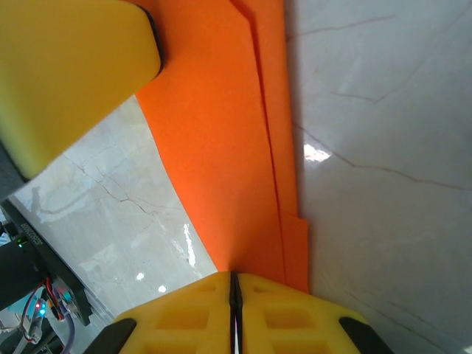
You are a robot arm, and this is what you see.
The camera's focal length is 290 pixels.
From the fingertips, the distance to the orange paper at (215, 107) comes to 58 millimetres.
